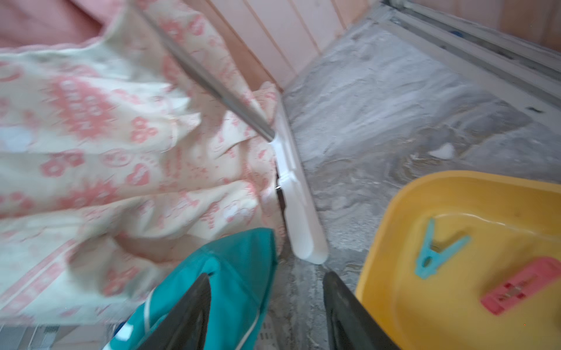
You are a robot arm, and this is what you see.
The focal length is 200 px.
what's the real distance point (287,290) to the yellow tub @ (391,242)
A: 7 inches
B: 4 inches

A

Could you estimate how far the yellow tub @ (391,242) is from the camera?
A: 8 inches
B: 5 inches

A

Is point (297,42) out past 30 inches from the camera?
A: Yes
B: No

B

